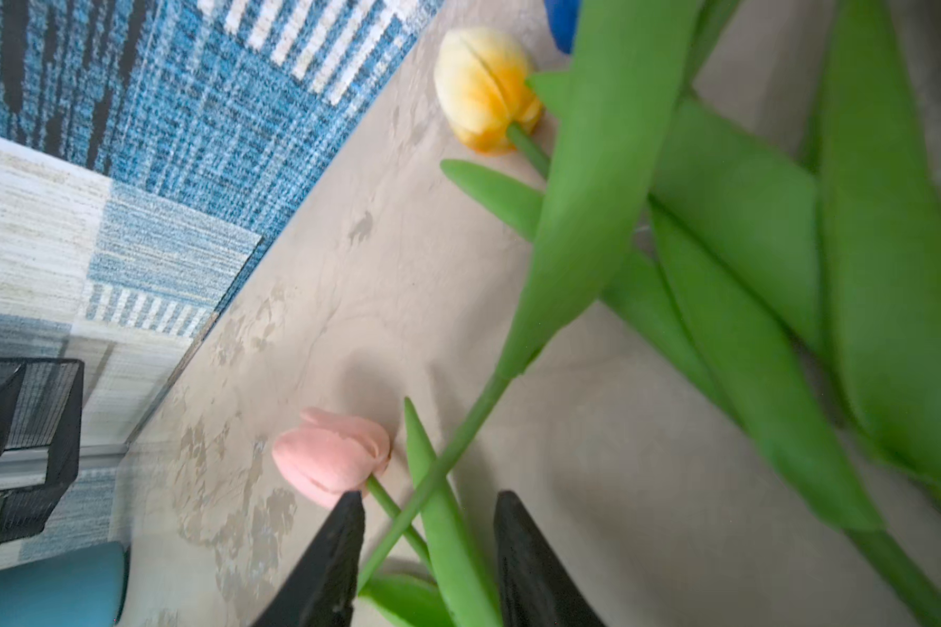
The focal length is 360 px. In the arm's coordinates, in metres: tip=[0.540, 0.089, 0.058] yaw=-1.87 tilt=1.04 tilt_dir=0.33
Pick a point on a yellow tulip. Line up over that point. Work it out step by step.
Yellow tulip: at (481, 69)
Going straight down, the gripper lands at: (499, 498)
Offset right in the picture ≈ 0.026 m (as if seen from straight overhead; perspective puts the point's pixel left of the landing spot)
Offset up in the picture ≈ 0.122 m
Picture right, in the arm's axes = (cos(yaw), sin(yaw)) = (cos(-1.87), sin(-1.87)) = (-0.295, -0.956)
Picture up, in the arm's axes = (-sin(yaw), cos(yaw)) = (0.956, -0.295)
Move = offset right × picture right + offset up × picture up = 0.026 × (-0.295, -0.956) + 0.122 × (0.956, -0.295) = (0.109, -0.061) m
Goal = tip + move = (0.540, 0.089) + (0.109, -0.061) = (0.649, 0.028) m
Distance to move = √(0.109² + (-0.061)²) = 0.125 m
Lined up before moving (within 0.02 m)? 0.125 ≥ 0.02, so no
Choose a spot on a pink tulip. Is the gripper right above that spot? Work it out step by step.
Pink tulip: at (326, 456)
Going straight down, the gripper lands at: (499, 498)
Offset right in the picture ≈ -0.052 m
Offset up in the picture ≈ 0.012 m
Picture right, in the arm's axes = (cos(yaw), sin(yaw)) = (cos(-1.87), sin(-1.87)) = (-0.295, -0.956)
Picture up, in the arm's axes = (-sin(yaw), cos(yaw)) = (0.956, -0.295)
Move = offset right × picture right + offset up × picture up = -0.052 × (-0.295, -0.956) + 0.012 × (0.956, -0.295) = (0.027, 0.046) m
Goal = tip + move = (0.540, 0.089) + (0.027, 0.046) = (0.567, 0.135) m
Distance to move = √(0.027² + 0.046²) = 0.053 m
Lined up (within 0.02 m)? 0.053 ≥ 0.02, so no
